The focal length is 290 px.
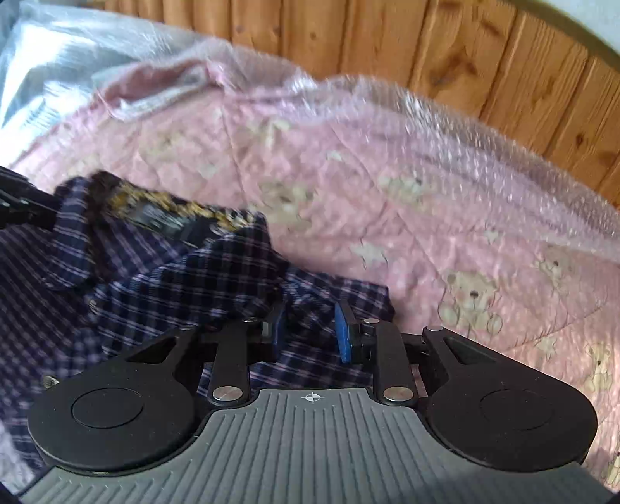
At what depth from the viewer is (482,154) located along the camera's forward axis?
0.795 ft

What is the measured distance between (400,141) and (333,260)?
148 mm

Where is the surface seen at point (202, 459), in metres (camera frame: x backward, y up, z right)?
(-0.039, -0.036, -0.020)

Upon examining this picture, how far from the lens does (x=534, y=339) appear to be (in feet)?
0.516

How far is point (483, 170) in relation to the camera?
0.240 m

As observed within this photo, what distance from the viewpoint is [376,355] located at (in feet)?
0.254

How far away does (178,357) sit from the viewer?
69 millimetres

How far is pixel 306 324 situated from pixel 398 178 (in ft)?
0.542

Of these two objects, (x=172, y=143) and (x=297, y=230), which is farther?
(x=172, y=143)

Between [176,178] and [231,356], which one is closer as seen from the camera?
[231,356]

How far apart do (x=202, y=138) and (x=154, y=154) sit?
7.4cm

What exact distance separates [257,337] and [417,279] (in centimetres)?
13.9

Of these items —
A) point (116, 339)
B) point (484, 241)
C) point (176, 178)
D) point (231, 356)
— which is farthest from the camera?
point (176, 178)

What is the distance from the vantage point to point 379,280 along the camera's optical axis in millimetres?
198

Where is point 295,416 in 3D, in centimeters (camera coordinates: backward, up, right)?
(-5.3, -3.3, -0.4)

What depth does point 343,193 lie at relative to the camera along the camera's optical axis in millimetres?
249

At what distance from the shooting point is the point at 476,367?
0.063m

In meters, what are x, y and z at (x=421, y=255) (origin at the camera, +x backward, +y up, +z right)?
(-0.206, -0.001, 0.077)

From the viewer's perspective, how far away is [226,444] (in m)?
0.044

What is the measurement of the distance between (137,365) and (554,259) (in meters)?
0.284

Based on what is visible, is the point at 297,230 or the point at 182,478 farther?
the point at 297,230

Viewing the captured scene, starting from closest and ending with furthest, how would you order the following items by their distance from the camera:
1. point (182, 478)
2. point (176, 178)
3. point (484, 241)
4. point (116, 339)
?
point (182, 478) < point (116, 339) < point (484, 241) < point (176, 178)

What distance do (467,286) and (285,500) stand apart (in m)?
0.193
